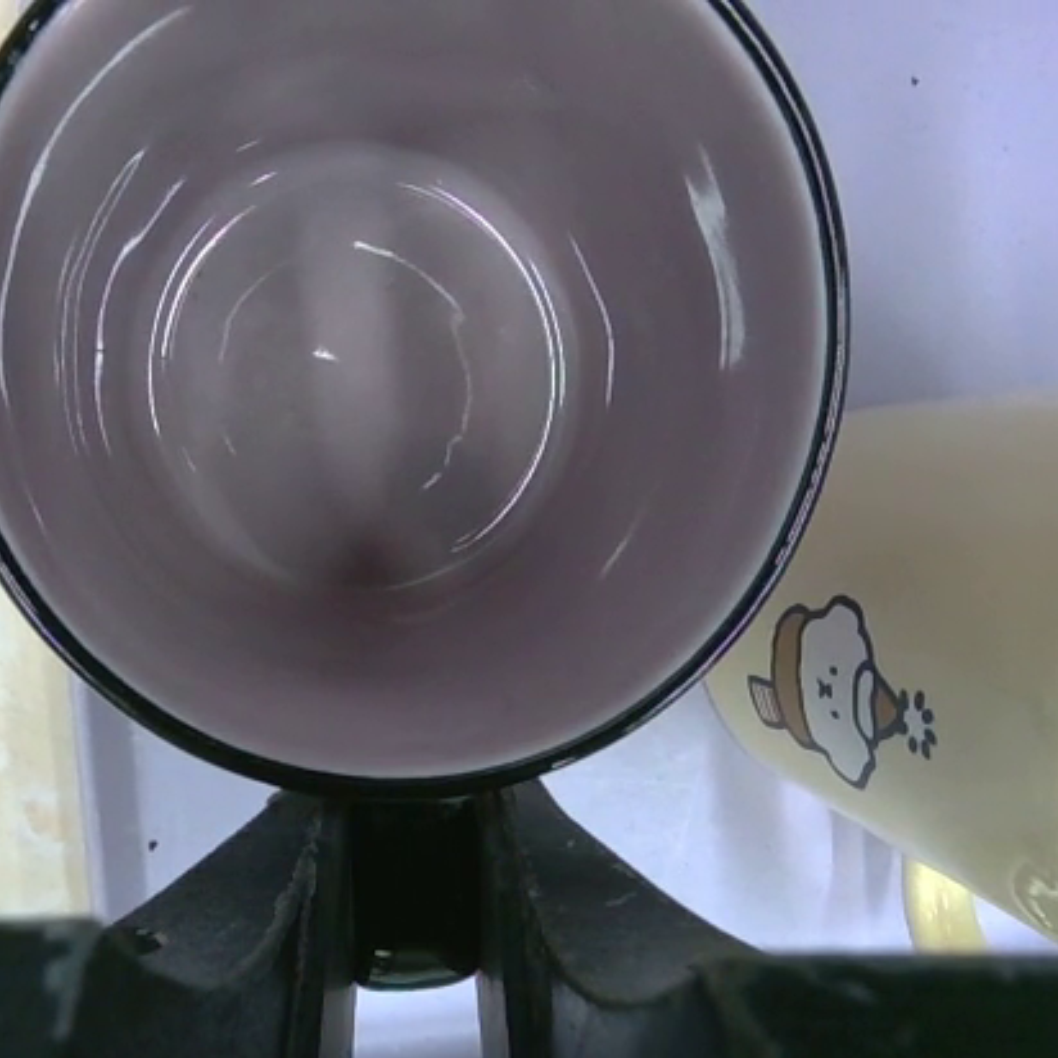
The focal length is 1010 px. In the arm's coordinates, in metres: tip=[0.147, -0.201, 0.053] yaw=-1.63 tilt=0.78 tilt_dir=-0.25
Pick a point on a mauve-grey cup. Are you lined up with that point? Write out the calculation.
Mauve-grey cup: pixel (386, 347)
Where the gripper would land if it went straight down: (382, 696)
Offset right in the image ≈ -0.005 m
Offset up in the image ≈ 0.056 m
Image right, in the arm's axes = (cos(yaw), sin(yaw)) = (cos(-1.63), sin(-1.63)) = (-0.059, -0.998)
Image up, in the arm's axes = (-sin(yaw), cos(yaw)) = (0.998, -0.059)
Move = offset right × image right + offset up × image up = -0.005 × (-0.059, -0.998) + 0.056 × (0.998, -0.059) = (0.056, 0.002) m
Target = tip + move = (0.147, -0.201) + (0.056, 0.002) = (0.203, -0.199) m
Length of the move = √(0.056² + 0.002²) = 0.056 m
Lined up (within 0.02 m)? 0.056 ≥ 0.02, so no
